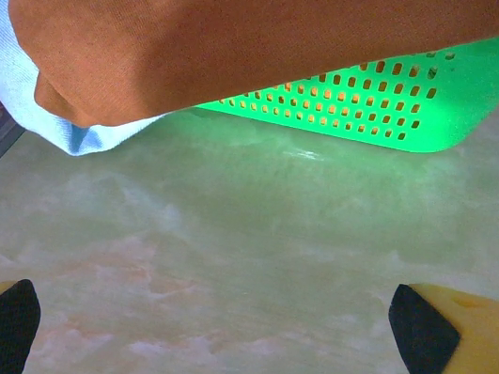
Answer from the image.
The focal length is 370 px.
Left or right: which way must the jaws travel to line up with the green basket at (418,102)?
right
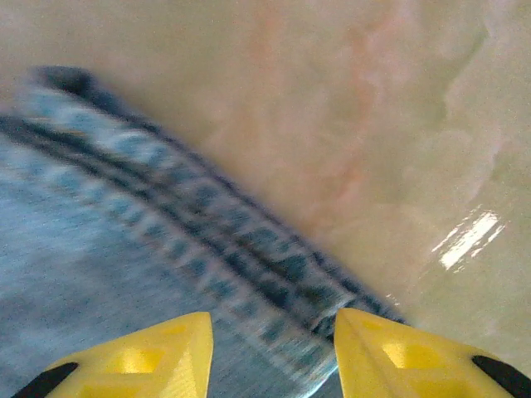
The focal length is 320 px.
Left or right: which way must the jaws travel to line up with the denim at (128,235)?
left
